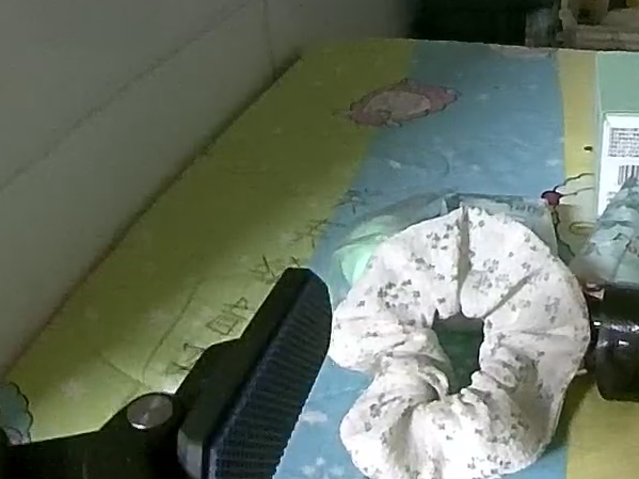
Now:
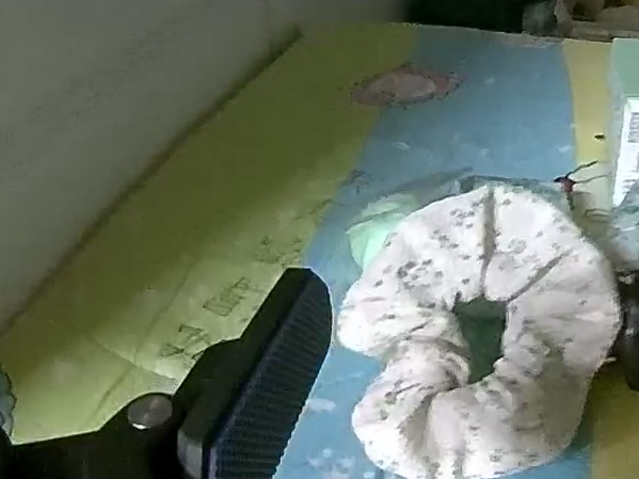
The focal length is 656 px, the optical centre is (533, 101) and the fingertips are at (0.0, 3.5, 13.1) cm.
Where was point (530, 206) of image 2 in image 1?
[502, 227]
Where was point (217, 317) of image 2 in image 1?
[218, 335]
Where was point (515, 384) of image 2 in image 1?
[489, 397]
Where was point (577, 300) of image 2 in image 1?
[548, 316]
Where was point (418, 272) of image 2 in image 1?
[398, 292]
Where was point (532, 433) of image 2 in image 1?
[506, 443]
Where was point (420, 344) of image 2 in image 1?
[400, 360]
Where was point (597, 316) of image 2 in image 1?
[568, 330]
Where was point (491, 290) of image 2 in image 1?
[466, 308]
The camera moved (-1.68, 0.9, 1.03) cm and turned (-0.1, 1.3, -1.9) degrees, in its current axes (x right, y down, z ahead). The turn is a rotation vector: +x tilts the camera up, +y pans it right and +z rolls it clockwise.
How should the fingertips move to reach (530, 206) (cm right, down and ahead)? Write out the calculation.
Same point in image 1: (502, 227)
Lens distortion: small
With the camera's turn undone = (502, 227) rotated by (0.1, -1.3, 1.9) degrees = (483, 225)
Shift in x = 483 - 530 = -47 px
Pixels from centre = 483 - 533 = -50 px
Depth = (focal length × move right - pixels from centre × move ahead) / shift = (656 × (-1.68) - (-50) × 1.03) / (-47) = (-1102.08 - (-51.5)) / (-47) = -1050.58 / (-47) = 22.4 cm
Right of the camera = (x - centre x) × depth / focal length = (530 - 533) × 22.4 / 656 = -0.1 cm
Down from the camera = (y - centre y) × depth / focal length = (206 - 101) × 22.4 / 656 = 3.6 cm
From the fingertips = (right, down, depth) - fingertips = (-0.1, 3.6, 22.4) - (0.0, 3.5, 13.1) = (-0.1, 0.1, 9.3) cm
Between the fingers? no
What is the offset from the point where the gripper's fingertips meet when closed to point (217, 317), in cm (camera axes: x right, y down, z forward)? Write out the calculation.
Same point in image 1: (218, 335)
Lens distortion: too large to triangulate
Estimated depth ≈ 24.5 cm
Right of the camera ≈ -13.4 cm
Down from the camera ≈ 9.2 cm
From the fingertips = (right, down, depth) - fingertips = (-13.4, 9.2, 24.5) - (0.0, 3.5, 13.1) = (-13.4, 5.7, 11.4) cm
Between the fingers? no
